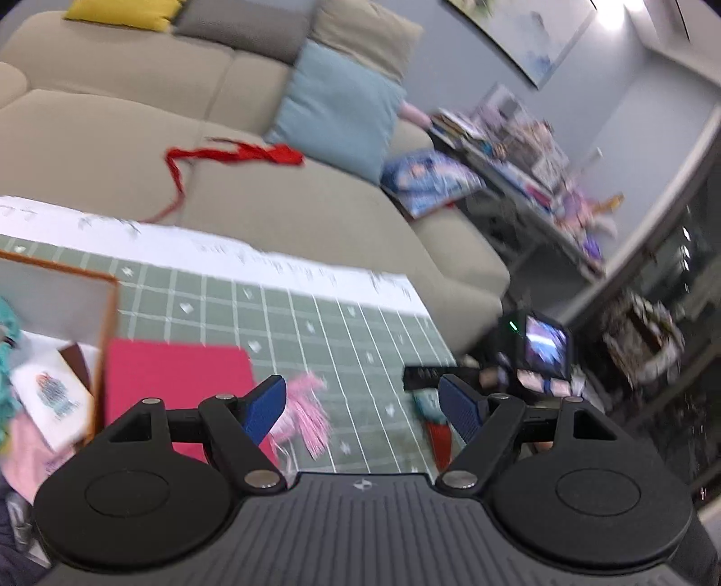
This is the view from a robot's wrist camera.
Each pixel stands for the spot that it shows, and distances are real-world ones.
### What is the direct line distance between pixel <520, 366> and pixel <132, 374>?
293mm

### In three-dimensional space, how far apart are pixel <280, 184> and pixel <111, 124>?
481mm

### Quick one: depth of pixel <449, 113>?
1333mm

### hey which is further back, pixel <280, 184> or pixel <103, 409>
pixel <280, 184>

